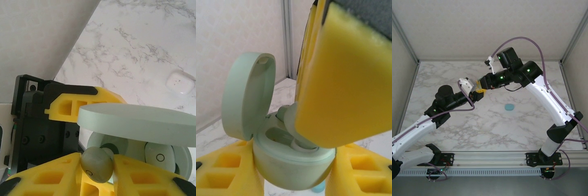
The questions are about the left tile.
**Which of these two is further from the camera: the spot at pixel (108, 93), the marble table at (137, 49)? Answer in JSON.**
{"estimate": "marble table at (137, 49)"}

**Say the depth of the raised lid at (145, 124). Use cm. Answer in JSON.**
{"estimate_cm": 5.7}

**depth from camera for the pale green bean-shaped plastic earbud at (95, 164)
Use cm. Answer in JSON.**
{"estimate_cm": 8.2}

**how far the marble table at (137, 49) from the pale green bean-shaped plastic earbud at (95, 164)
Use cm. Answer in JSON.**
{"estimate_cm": 45.4}

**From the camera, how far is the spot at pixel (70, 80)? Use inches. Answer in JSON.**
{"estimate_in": 24.7}

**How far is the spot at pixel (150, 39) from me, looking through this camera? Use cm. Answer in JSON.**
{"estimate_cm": 46.3}

